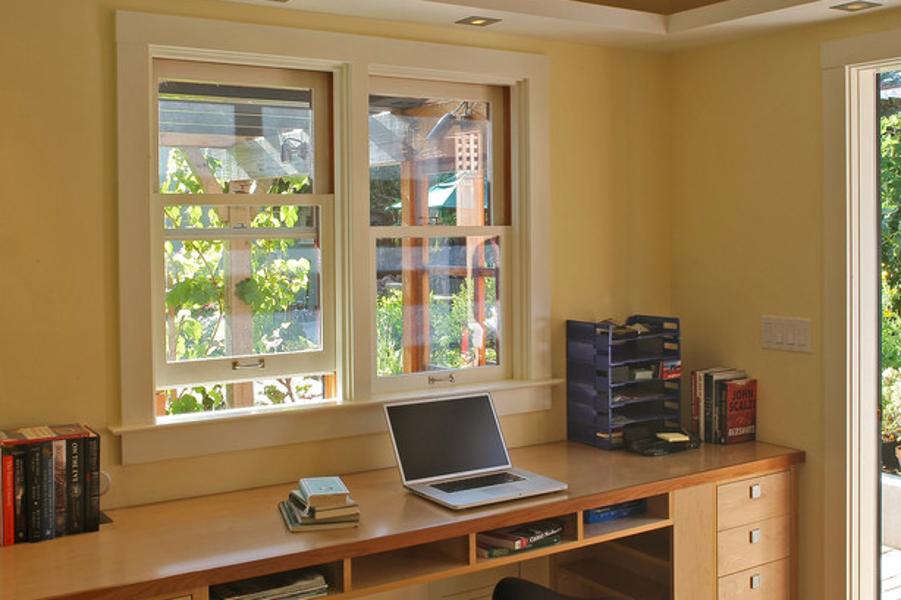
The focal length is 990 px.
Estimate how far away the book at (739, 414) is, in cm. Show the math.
Edge pixels: (737, 378), (736, 443)
True span ≈ 23.7 cm
Apparent span = sqrt((737 - 736)^2 + (443 - 378)^2) = 65 px
Distance from the camera = focal length * true span / apparent span = 990 * 23.7 / 65 = 361.0 cm
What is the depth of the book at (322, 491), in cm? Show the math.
Edge pixels: (289, 495), (349, 491)
True span ≈ 15.8 cm
Apparent span = sqrt((349 - 289)^2 + (495 - 491)^2) = 60 px
Distance from the camera = focal length * true span / apparent span = 990 * 15.8 / 60 = 260.7 cm
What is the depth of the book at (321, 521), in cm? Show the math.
Edge pixels: (280, 515), (360, 520)
True span ≈ 20.6 cm
Apparent span = sqrt((360 - 280)^2 + (520 - 515)^2) = 80 px
Distance from the camera = focal length * true span / apparent span = 990 * 20.6 / 80 = 254.9 cm
